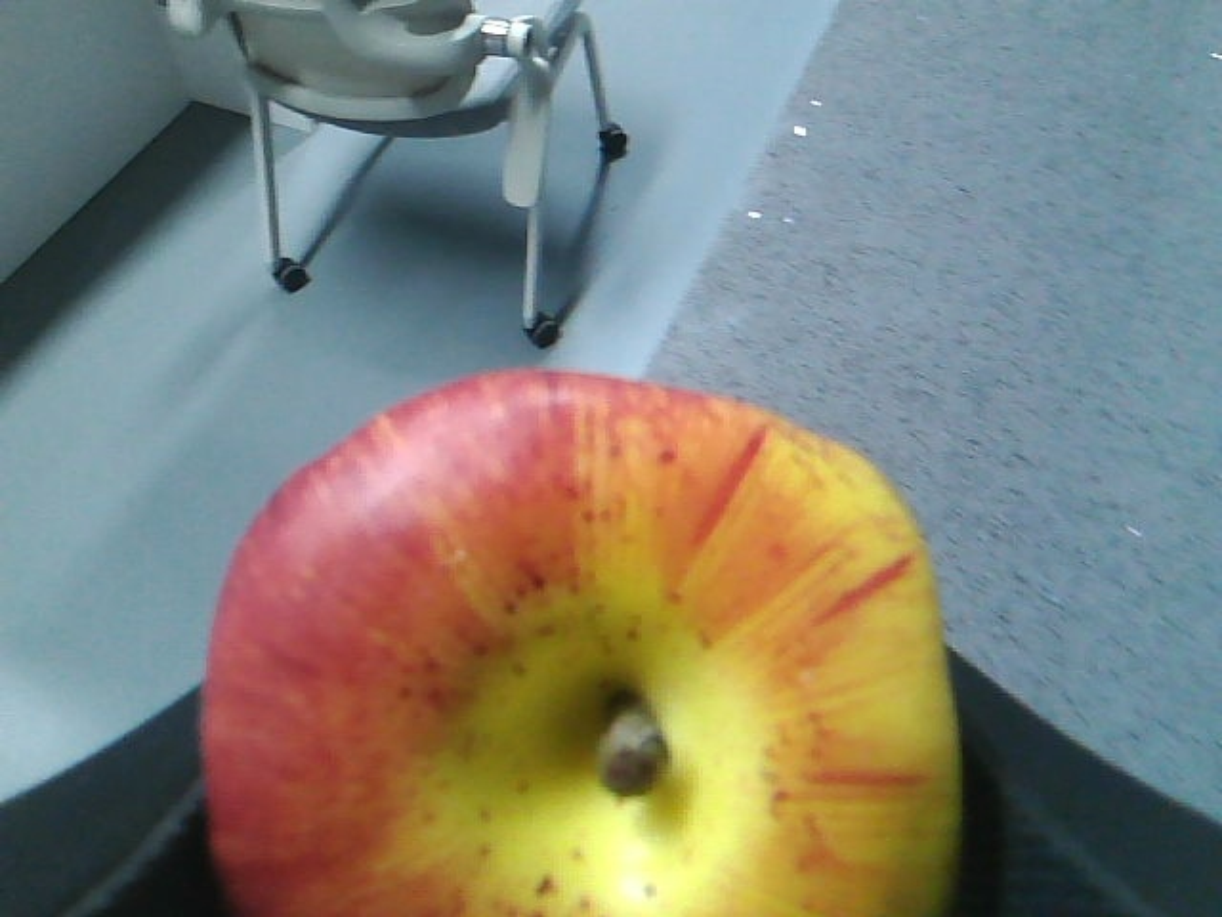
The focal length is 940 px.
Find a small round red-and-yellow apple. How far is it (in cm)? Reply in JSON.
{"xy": [575, 644], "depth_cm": 8.0}
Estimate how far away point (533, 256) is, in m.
1.519
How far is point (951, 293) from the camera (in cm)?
56.6
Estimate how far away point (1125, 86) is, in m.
0.667
